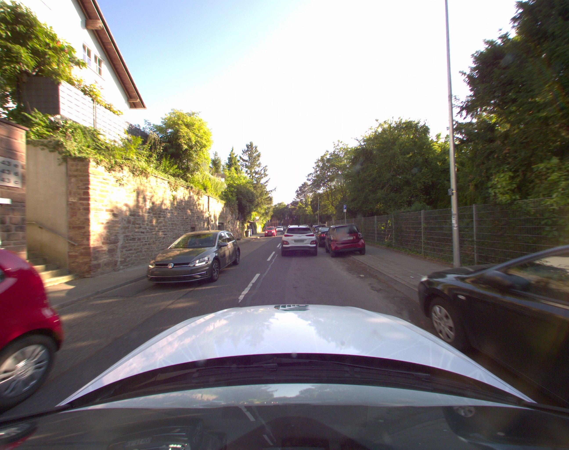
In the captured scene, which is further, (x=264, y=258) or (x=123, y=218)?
(x=264, y=258)

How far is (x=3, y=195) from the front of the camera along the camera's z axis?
15.2ft

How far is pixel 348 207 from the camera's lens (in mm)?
20470

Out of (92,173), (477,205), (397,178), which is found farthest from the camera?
(397,178)

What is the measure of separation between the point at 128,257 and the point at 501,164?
489 inches

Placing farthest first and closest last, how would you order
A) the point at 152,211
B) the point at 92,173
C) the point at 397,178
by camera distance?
the point at 397,178, the point at 152,211, the point at 92,173

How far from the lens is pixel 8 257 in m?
1.97

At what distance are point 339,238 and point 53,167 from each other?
1060cm

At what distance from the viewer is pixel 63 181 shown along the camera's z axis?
21.6 ft

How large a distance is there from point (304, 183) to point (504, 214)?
7387cm

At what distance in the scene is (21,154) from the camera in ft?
16.3

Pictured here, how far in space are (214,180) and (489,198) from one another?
16640 mm

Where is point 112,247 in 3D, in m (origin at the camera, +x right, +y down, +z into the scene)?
(-6.10, 0.81, 7.38)

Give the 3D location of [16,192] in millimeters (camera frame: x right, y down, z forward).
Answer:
(-6202, -705, 4853)

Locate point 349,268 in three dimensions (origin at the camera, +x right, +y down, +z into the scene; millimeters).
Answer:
(2085, 1525, 7319)

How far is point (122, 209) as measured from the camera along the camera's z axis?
769cm

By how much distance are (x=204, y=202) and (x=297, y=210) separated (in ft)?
207

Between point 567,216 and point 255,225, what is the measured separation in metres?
38.9

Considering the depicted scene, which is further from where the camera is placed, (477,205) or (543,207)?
(477,205)

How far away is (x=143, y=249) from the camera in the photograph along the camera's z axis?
8816mm

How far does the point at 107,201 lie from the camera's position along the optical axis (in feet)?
23.5

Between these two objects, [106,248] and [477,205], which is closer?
[477,205]

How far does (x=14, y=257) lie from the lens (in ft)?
6.62
